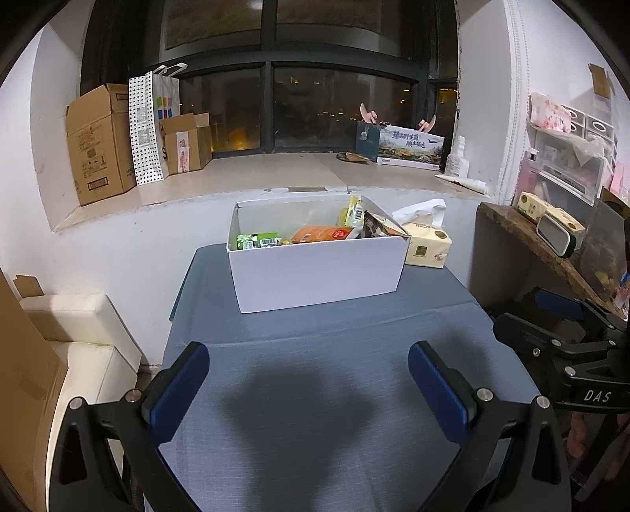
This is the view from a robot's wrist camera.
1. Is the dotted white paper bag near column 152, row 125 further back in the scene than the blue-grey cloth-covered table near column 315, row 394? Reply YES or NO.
YES.
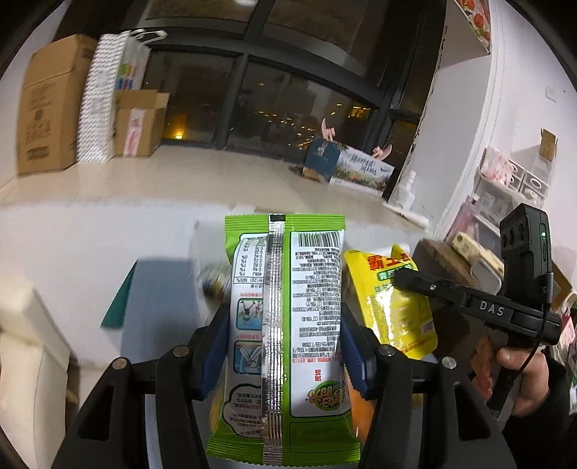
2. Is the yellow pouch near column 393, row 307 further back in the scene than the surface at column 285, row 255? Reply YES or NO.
YES.
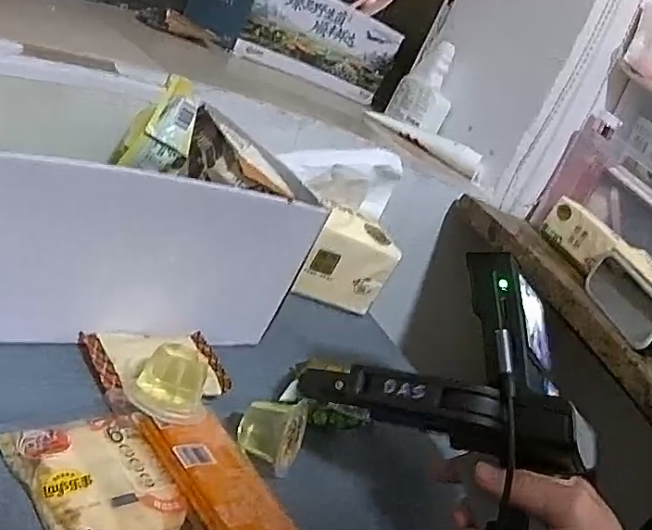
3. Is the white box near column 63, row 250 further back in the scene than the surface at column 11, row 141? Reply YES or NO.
NO.
